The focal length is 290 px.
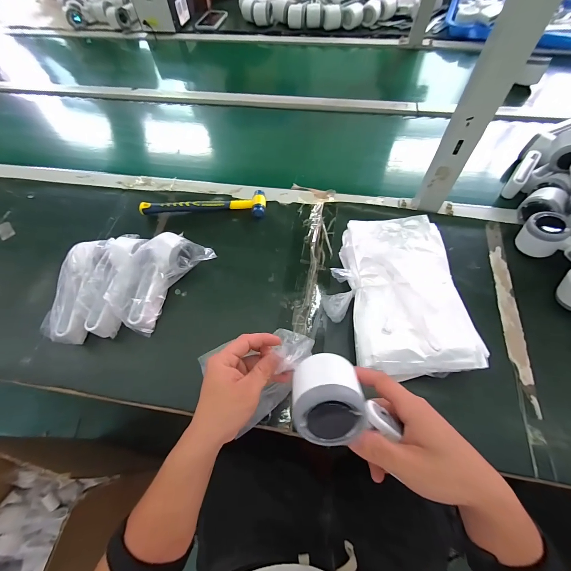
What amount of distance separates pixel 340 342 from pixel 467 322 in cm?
17.9

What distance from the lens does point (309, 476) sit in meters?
0.50

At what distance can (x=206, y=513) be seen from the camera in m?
0.50

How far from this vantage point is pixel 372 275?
1.392 ft

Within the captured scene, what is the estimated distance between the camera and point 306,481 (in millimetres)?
501

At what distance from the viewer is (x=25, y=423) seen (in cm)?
113.7

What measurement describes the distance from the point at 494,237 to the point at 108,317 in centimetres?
66.3

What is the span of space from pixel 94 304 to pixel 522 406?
2.029 ft

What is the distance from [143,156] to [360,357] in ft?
7.02

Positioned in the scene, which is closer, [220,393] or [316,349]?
[220,393]

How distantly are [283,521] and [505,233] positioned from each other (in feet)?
2.06

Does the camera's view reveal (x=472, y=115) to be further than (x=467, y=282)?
No

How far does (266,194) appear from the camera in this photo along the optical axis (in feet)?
1.89

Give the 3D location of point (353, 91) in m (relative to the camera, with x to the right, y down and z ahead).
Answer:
(0.489, -1.398, 2.071)

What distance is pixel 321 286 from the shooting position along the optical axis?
1.582ft

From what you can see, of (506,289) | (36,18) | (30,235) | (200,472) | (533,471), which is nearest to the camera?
(200,472)

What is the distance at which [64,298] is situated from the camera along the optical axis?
0.43 meters

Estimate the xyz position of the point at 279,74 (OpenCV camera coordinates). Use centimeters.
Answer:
(-4.4, -156.2, 212.7)

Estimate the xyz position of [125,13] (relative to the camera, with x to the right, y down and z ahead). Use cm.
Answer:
(-53.7, -91.1, 96.3)

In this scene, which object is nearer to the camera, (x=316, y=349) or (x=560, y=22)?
(x=316, y=349)

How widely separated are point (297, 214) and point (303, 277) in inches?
5.64

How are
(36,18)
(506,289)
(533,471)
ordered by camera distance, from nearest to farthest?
(533,471)
(506,289)
(36,18)

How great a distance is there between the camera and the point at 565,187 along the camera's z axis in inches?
19.37
